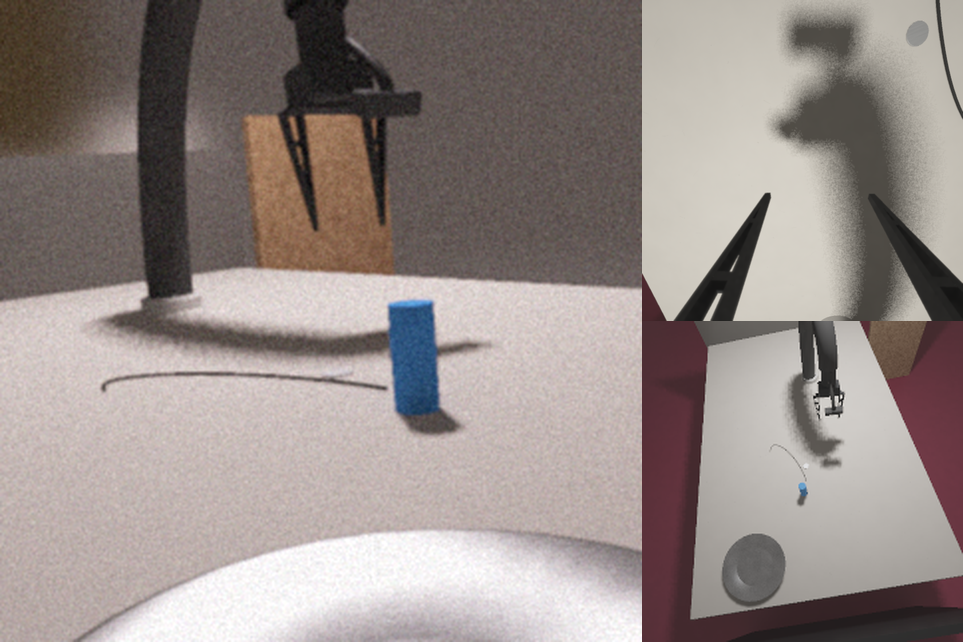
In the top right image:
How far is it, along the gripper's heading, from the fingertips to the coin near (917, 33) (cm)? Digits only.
13.1
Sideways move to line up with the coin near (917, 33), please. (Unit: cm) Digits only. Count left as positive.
-12.0
